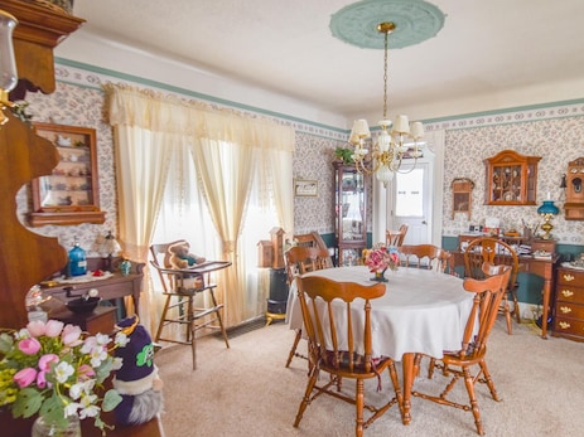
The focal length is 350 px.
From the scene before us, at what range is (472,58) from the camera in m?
3.10

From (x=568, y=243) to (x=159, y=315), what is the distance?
4448mm

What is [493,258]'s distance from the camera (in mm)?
3687

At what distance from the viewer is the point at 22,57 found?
1.10 metres

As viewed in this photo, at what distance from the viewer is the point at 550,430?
1.99 meters

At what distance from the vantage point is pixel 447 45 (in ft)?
9.42

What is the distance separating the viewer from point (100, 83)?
10.4ft

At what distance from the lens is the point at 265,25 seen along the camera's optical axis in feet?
8.92

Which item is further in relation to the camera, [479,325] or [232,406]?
[232,406]

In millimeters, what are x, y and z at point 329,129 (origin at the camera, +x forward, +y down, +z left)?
(5245, -1319, -588)

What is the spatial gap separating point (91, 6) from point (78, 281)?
1895 mm

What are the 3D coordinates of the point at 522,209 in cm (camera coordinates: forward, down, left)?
(401, -11, -282)

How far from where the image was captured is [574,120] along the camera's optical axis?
143 inches

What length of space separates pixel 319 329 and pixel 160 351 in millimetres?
2109

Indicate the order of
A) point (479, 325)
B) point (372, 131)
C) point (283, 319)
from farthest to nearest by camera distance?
point (372, 131), point (283, 319), point (479, 325)

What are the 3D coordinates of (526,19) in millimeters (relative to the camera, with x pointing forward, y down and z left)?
(2380, -1420, -1678)

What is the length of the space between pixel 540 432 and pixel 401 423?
2.76 ft

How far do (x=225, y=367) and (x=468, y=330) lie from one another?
2.05 metres

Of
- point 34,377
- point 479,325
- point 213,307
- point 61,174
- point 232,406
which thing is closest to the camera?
point 34,377

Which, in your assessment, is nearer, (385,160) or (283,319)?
(385,160)

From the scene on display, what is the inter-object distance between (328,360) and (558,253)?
332cm

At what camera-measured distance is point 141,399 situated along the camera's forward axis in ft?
3.90

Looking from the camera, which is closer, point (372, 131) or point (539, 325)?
point (539, 325)
